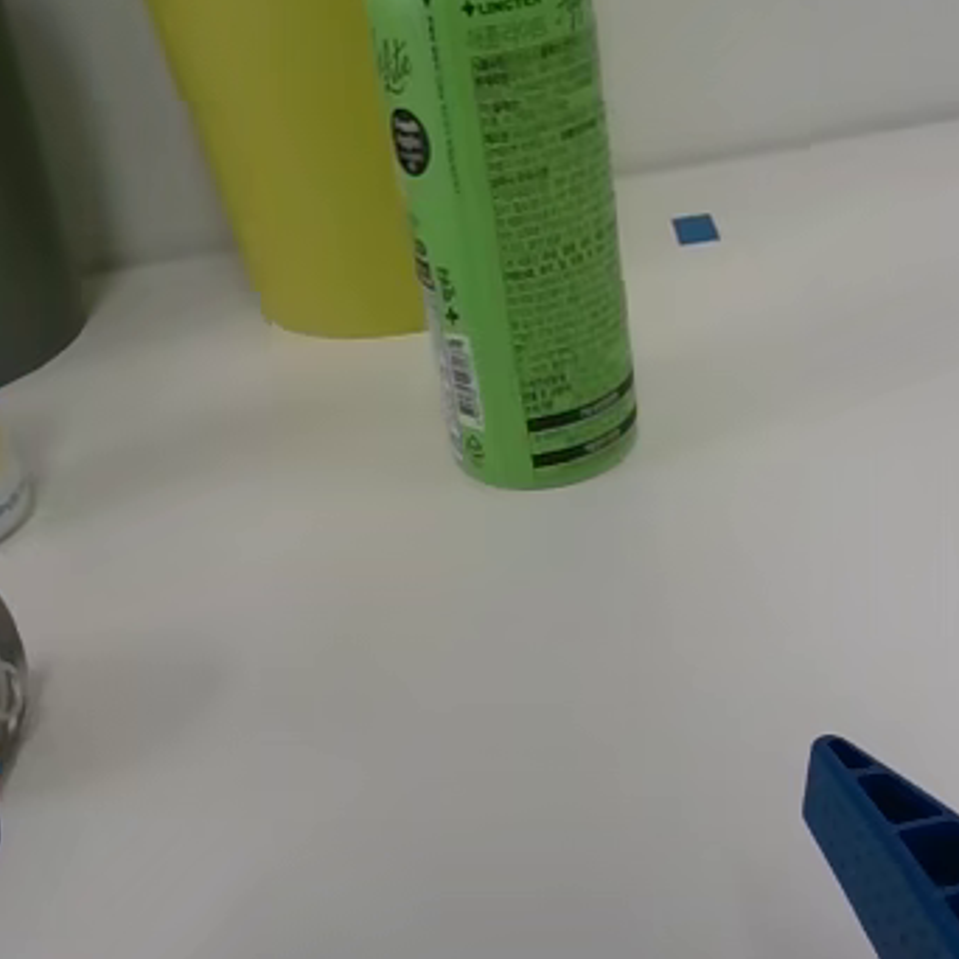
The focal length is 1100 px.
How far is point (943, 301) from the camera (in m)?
0.42
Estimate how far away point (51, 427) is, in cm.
48.2
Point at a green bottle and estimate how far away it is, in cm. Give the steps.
Position in the image: (483, 21)
Edge pixels: (392, 134), (600, 104)
Size in the image = sqrt((600 - 392)**2 + (134 - 104)**2) = 210 px
Real size ~ 5.9 cm
Depth = focal length * real size / size in the image = 1100 * 5.9 / 210 = 30.9 cm
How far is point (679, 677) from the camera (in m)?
0.27
